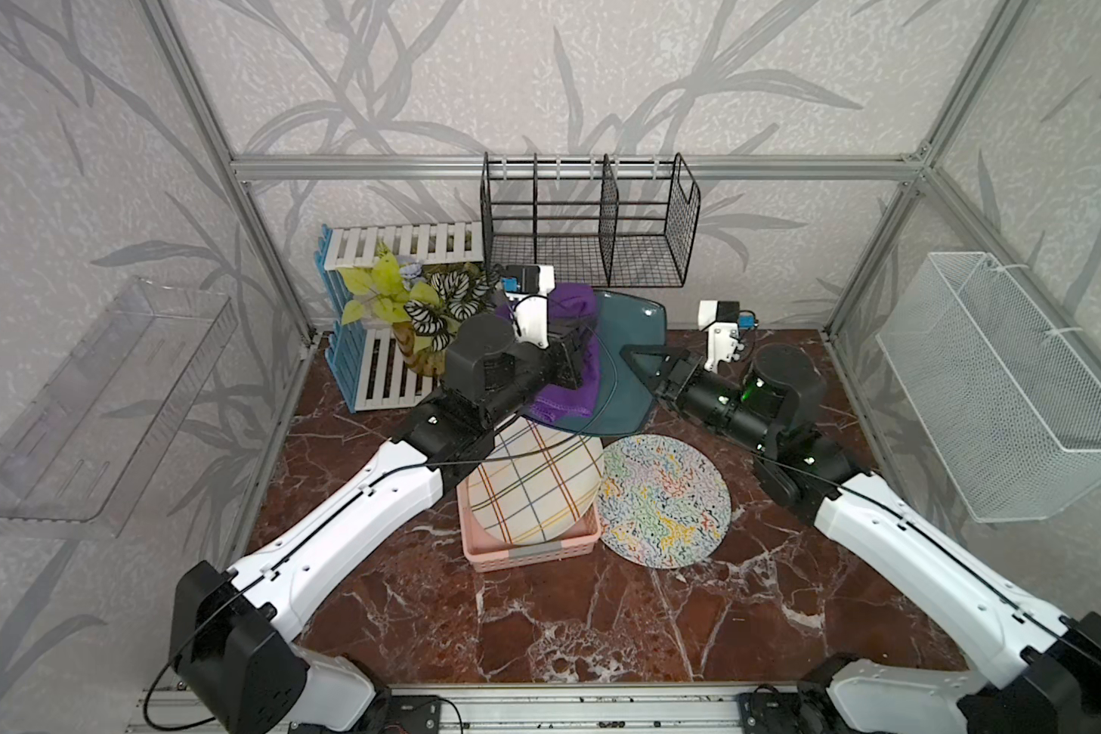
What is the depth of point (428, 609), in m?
0.853
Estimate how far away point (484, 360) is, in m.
0.518
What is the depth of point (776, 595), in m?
0.865
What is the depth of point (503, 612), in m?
0.849
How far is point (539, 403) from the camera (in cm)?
66.7
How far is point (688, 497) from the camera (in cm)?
96.8
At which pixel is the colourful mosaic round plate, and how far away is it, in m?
(665, 503), 0.959 m
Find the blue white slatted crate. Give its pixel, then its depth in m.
(362, 360), 1.152 m
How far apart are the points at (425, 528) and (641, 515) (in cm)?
36.7
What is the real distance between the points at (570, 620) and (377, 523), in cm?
46.9
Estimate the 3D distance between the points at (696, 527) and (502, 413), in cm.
50.4
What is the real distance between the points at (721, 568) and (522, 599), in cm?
32.2
